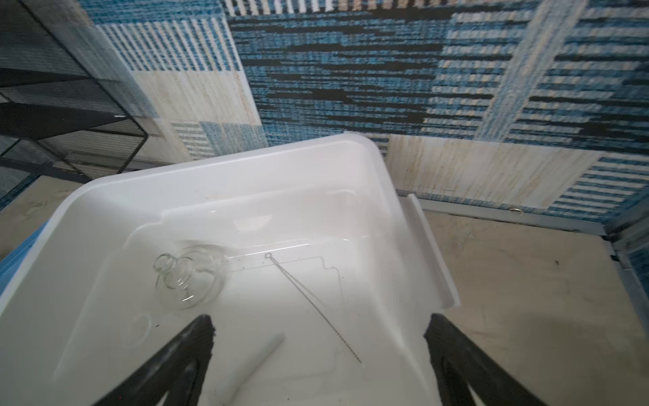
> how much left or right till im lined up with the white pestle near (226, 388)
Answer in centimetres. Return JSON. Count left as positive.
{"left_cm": 10.9}
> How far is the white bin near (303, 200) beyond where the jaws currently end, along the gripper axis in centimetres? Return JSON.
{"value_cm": 19.5}
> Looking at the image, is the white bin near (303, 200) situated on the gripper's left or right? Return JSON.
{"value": "left"}
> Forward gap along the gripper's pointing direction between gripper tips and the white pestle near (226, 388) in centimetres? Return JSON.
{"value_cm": 8.6}
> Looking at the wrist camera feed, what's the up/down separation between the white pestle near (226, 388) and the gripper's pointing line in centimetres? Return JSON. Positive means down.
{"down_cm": 21.9}
